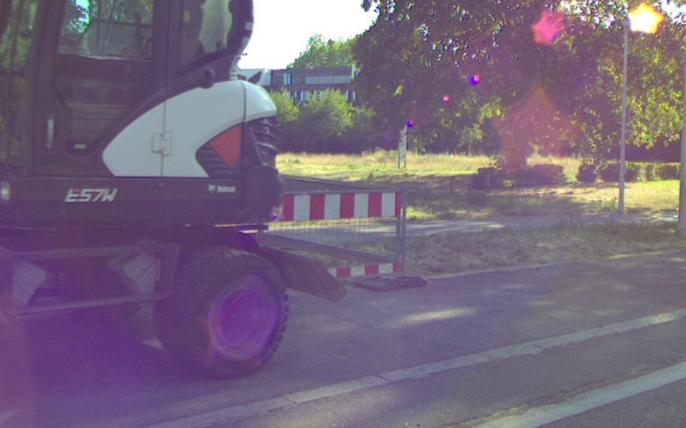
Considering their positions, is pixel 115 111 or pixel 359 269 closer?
pixel 115 111

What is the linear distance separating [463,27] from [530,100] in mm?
5204

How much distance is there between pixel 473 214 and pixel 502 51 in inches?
498

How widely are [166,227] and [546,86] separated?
76.9ft

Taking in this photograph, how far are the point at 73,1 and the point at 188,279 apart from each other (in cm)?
180

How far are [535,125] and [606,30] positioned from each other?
5233 millimetres

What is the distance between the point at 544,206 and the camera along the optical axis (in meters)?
20.0

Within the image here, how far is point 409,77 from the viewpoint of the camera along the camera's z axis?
32399mm

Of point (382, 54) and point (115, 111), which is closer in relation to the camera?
point (115, 111)

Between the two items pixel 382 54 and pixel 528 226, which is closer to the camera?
pixel 528 226

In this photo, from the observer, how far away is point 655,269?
1130 cm

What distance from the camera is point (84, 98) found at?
202 inches

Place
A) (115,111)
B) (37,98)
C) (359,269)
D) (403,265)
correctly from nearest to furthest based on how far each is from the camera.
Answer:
(37,98) → (115,111) → (359,269) → (403,265)

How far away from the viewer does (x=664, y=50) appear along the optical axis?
28793mm

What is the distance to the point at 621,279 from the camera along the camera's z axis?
1040 cm

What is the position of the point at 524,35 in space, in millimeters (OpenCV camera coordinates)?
(6100, -5824, 28982)

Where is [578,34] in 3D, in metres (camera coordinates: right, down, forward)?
(8.23, -6.08, 30.14)

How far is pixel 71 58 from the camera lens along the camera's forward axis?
16.4 ft

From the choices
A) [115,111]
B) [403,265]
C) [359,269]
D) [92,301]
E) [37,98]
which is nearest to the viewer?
[37,98]

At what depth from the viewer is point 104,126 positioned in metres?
5.18

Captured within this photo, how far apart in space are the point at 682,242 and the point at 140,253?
37.3 feet

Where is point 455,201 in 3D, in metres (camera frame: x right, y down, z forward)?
(2.54, -0.29, 19.76)

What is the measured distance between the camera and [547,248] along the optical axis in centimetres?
1257
